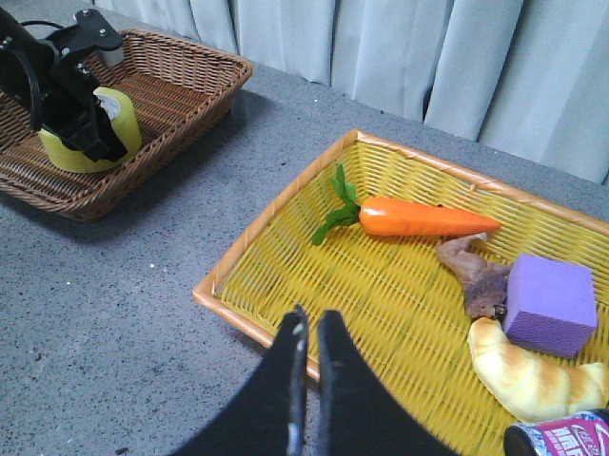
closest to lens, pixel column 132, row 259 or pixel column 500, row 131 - pixel column 132, row 259
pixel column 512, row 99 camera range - 60.7 cm
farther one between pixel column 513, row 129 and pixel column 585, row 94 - pixel column 513, row 129
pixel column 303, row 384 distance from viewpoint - 8.3 cm
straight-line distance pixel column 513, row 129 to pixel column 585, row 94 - 10.3 cm
